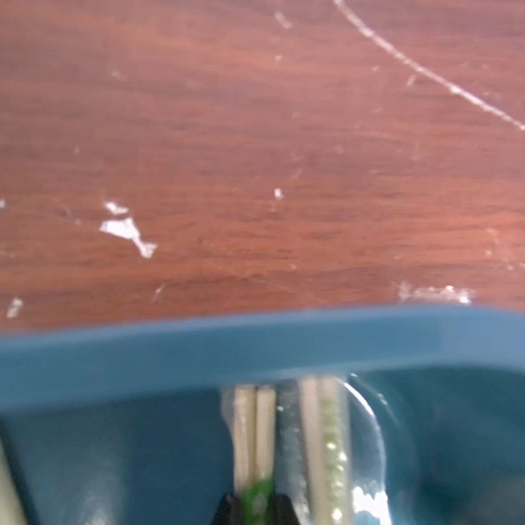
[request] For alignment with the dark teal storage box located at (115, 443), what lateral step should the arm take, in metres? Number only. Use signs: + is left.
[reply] 0.036
